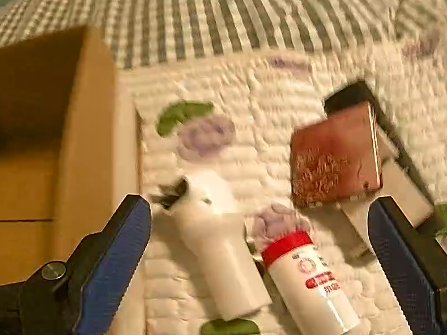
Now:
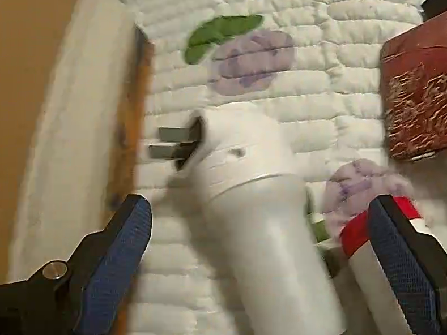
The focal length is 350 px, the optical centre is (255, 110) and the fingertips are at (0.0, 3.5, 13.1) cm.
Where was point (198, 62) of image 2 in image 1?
[168, 135]
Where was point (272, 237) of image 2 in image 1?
[226, 250]
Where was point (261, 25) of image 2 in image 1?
[212, 111]
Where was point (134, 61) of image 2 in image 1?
[137, 134]
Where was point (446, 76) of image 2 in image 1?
[332, 156]
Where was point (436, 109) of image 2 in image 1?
[324, 176]
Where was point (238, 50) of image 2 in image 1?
[196, 128]
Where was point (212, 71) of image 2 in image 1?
[177, 142]
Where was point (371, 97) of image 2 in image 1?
[284, 165]
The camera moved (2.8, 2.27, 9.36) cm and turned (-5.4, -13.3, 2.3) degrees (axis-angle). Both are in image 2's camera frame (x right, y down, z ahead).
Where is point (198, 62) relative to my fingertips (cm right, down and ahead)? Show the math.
Match in image 1: (168, 135)
Lens distortion: small
Corrected for the turn = (168, 135) rotated by (5.4, 13.3, -2.3) degrees = (251, 103)
Parallax in x = 251 - 198 = 53 px
Pixels from centre = 251 - 255 = -4 px
Depth = (focal length * move right - pixels from centre * move ahead) / parallax = (350 * 2.8 - (-4) * 9.36) / 53 = (980 - (-37.44)) / 53 = 1017.44 / 53 = 19.2 cm
Right of the camera = (x - centre x) * depth / focal length = (198 - 255) * 19.2 / 350 = -3.1 cm
Down from the camera = (y - centre y) * depth / focal length = (62 - 110) * 19.2 / 350 = -2.6 cm
From the fingertips = (right, down, depth) - fingertips = (-3.1, -2.6, 19.2) - (0.0, 3.5, 13.1) = (-3.1, -6.1, 6.1) cm
Would closing now pinch that exact spot? no
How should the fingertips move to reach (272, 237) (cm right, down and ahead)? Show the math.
Match in image 1: (226, 250)
Lens distortion: small
Corrected for the turn = (226, 250) rotated by (5.4, 13.3, -2.3) degrees = (312, 213)
Parallax in x = 312 - 272 = 40 px
Pixels from centre = 312 - 255 = 57 px
Depth = (focal length * move right - pixels from centre * move ahead) / parallax = (350 * 2.8 - 57 * 9.36) / 40 = (980 - 533.52) / 40 = 446.48 / 40 = 11.2 cm
Right of the camera ~ 0.6 cm
Down from the camera ~ 4.3 cm
From the fingertips = (right, down, depth) - fingertips = (0.6, 4.3, 11.2) - (0.0, 3.5, 13.1) = (0.6, 0.8, -1.9) cm
Would closing now pinch that exact spot? yes
